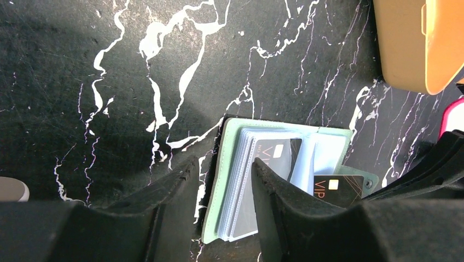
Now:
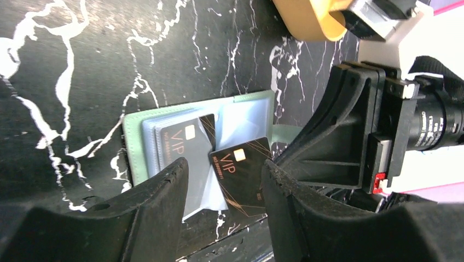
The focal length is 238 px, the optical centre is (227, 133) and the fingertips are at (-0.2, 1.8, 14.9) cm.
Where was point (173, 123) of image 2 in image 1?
[268, 137]
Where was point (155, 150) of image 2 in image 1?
[245, 159]
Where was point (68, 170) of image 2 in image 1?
[162, 158]
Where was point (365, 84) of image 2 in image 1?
out of view
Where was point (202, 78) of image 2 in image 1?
[297, 101]
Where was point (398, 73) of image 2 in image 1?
out of view
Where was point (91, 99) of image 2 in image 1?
[203, 96]
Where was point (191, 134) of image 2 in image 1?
[278, 153]
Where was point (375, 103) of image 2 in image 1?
out of view
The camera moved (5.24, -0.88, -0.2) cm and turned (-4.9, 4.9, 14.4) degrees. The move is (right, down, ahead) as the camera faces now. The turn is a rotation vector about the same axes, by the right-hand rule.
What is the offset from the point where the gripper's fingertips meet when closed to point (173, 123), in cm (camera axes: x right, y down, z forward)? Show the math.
Same point in image 1: (268, 137)
Lens distortion: small
With the camera's turn undone = (268, 137) rotated by (4.9, -4.9, -14.4) degrees = (245, 109)
Shift in x = 245 - 173 = 72 px
Pixels from centre = 245 - 227 = 18 px
Depth = (focal length × move right - pixels from centre × move ahead) / shift = (238 × 5.24 - 18 × (-0.2)) / 72 = (1247.12 - (-3.6)) / 72 = 1250.72 / 72 = 17.4 cm
Right of the camera = (x - centre x) × depth / focal length = (173 - 227) × 17.4 / 238 = -3.9 cm
Down from the camera = (y - centre y) × depth / focal length = (123 - 133) × 17.4 / 238 = -0.7 cm
Offset = (right, down, depth) - fingertips = (-3.9, -0.7, 17.4) - (-0.2, 1.8, 14.9) = (-3.7, -2.5, 2.5) cm
Between the fingers? no
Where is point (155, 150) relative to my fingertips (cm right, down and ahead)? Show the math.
Same point in image 1: (245, 159)
Lens distortion: small
With the camera's turn undone = (245, 159) rotated by (4.9, -4.9, -14.4) degrees = (228, 136)
Shift in x = 228 - 155 = 73 px
Pixels from centre = 228 - 227 = 1 px
Depth = (focal length × move right - pixels from centre × move ahead) / shift = (238 × 5.24 - 1 × (-0.2)) / 73 = (1247.12 - (-0.2)) / 73 = 1247.32 / 73 = 17.1 cm
Right of the camera = (x - centre x) × depth / focal length = (155 - 227) × 17.1 / 238 = -5.2 cm
Down from the camera = (y - centre y) × depth / focal length = (150 - 133) × 17.1 / 238 = 1.2 cm
Offset = (right, down, depth) - fingertips = (-5.2, 1.2, 17.1) - (-0.2, 1.8, 14.9) = (-5.0, -0.6, 2.2) cm
Between the fingers? no
